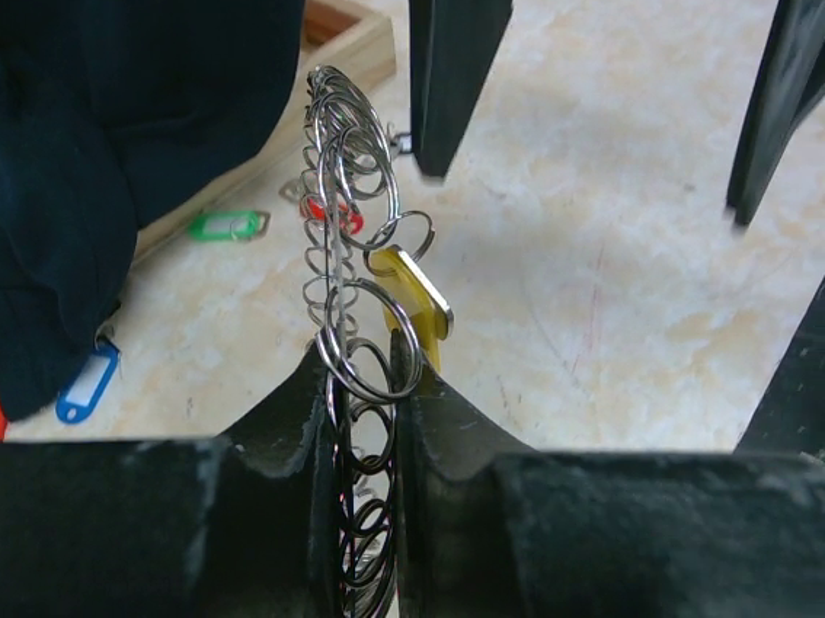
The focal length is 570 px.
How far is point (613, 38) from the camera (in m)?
0.469
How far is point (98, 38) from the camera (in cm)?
31.0
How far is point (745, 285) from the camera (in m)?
0.316
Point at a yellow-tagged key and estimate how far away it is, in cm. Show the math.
Position in the image: (396, 272)
Endpoints: (383, 249), (443, 339)
Apparent size = sqrt((443 - 383)^2 + (339 - 249)^2) = 108 px
True size ≈ 2.5 cm
Distance from the camera = focal length * true size / apparent size = 570 * 2.5 / 108 = 13.2 cm
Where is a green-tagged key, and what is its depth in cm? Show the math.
Position in the image: (234, 226)
Endpoints: (189, 226), (266, 226)
Apparent size = 266 - 189 = 77 px
True size ≈ 5.4 cm
Distance from the camera = focal length * true size / apparent size = 570 * 5.4 / 77 = 40.0 cm
